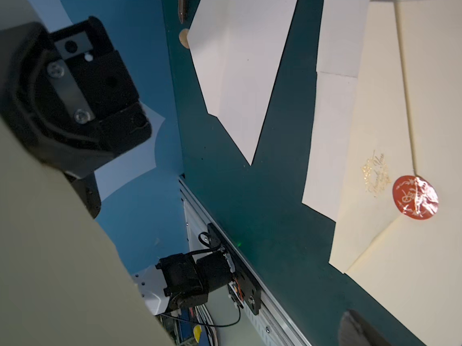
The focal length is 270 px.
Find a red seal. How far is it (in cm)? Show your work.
Position in the image: (416, 196)
Endpoints: (415, 175), (415, 219)
Apparent size = 219 - 175 = 44 px
Physical size ≈ 2.9 cm
Distance = focal length * physical size / apparent size = 270 * 2.9 / 44 = 17.8 cm
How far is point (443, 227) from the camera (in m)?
0.18
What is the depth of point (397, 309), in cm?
22.3
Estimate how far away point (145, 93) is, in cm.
65.4
